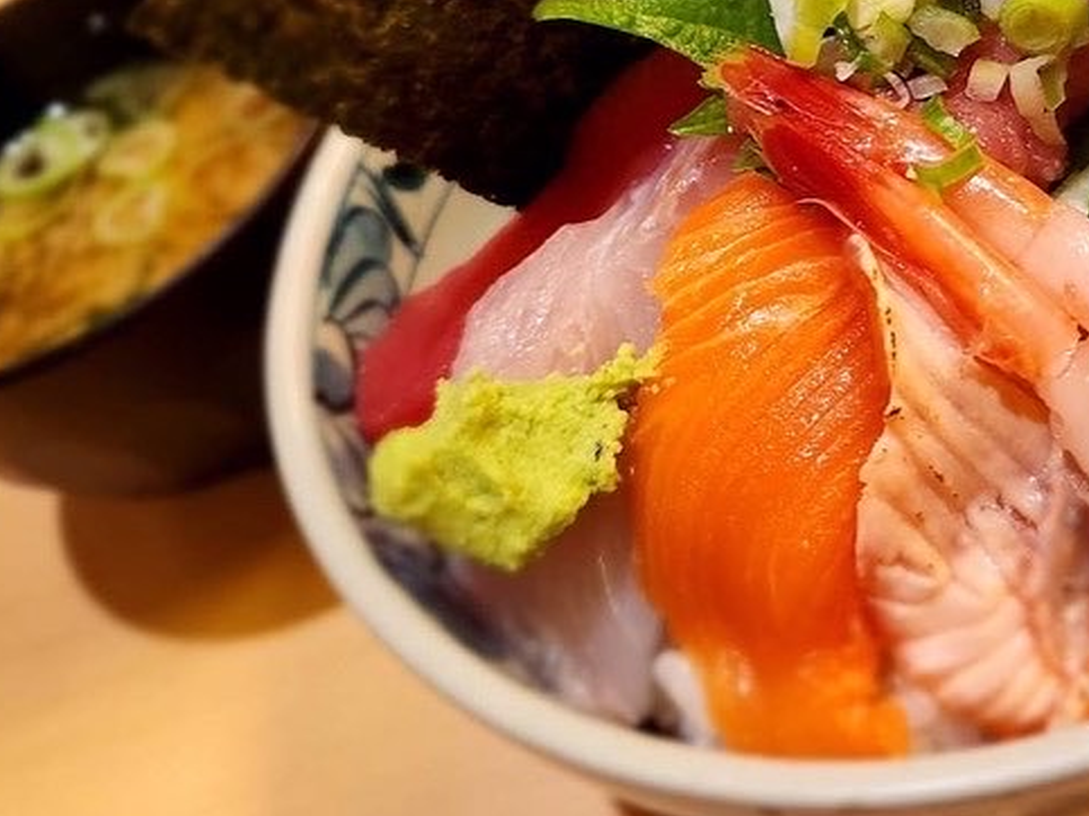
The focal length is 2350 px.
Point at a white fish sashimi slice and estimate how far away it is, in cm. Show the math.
Location: (571, 339)
Endpoints: (567, 699), (679, 140)
Apparent size = √((679 - 567)² + (699 - 140)²) = 570 px
Physical size ≈ 6.7 cm
Depth = focal length · physical size / apparent size = 2350 · 6.7 / 570 = 27.6 cm
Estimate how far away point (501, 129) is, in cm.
29.4
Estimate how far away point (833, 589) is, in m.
0.251
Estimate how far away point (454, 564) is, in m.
0.265
